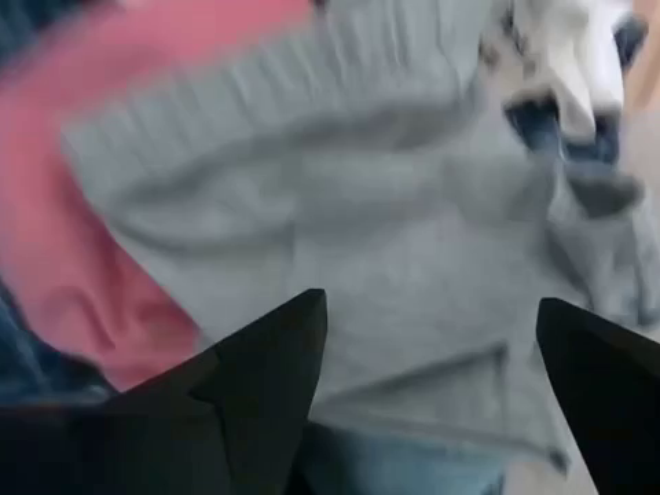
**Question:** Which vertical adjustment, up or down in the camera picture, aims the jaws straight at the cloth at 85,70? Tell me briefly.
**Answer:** Nudge it up.

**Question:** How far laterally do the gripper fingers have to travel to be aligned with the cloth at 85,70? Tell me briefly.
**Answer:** Around 9.9 centimeters left.

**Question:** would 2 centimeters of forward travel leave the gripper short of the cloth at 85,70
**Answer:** yep

